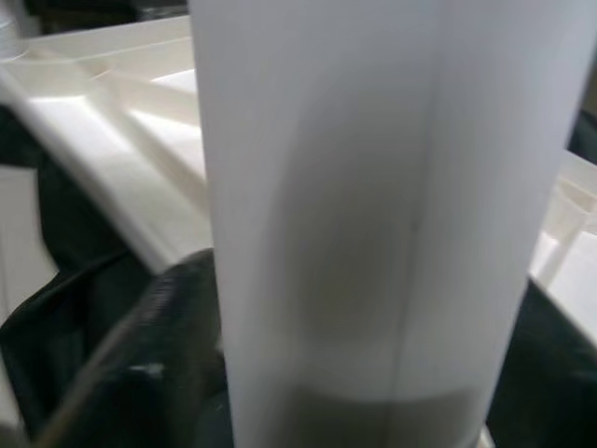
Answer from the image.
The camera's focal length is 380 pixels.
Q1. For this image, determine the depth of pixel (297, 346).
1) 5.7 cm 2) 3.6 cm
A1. 1

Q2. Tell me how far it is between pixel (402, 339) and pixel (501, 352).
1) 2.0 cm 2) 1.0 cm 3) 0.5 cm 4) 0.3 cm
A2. 1

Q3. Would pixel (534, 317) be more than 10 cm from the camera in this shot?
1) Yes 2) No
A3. 2

